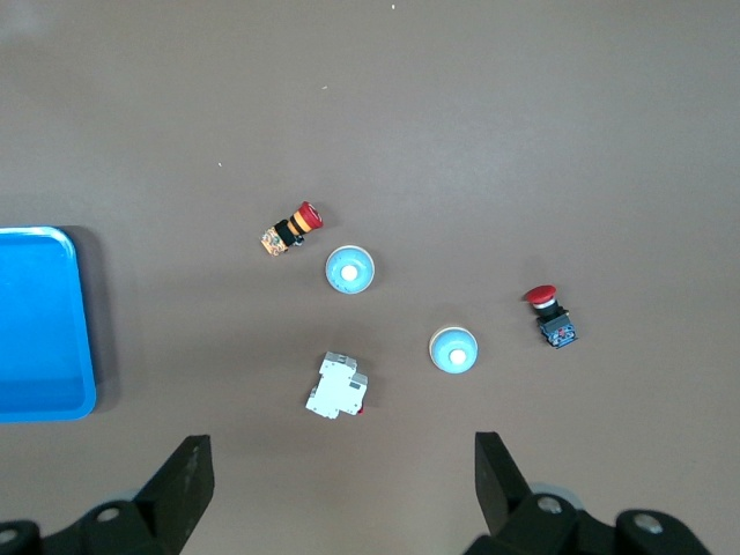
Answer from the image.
the camera and the spot at [666, 475] more than 60 inches apart?
1. Yes 2. No
=> 2
Tell me how far into the scene the spot at [94, 498] sits, measured from the camera.
1. 17.3 inches 2. 11.6 inches 3. 25.8 inches
=> 3
how far away is the spot at [468, 315] from the camera in this shot
1. 23.8 inches 2. 14.5 inches
=> 1
Let me know the depth of the spot at [530, 450].
1. 24.9 inches 2. 41.5 inches 3. 69.3 inches 4. 14.9 inches
=> 1
Need depth of the spot at [453, 80] from the camera.
1. 15.6 inches 2. 22.0 inches
=> 2
Looking at this photo, what's the depth of the spot at [304, 323]?
1. 6.0 inches 2. 24.0 inches 3. 3.0 inches 4. 12.0 inches
=> 2
What's the distance to the spot at [26, 407] from the camera position?
1. 6.9 inches 2. 12.9 inches 3. 24.2 inches
=> 3
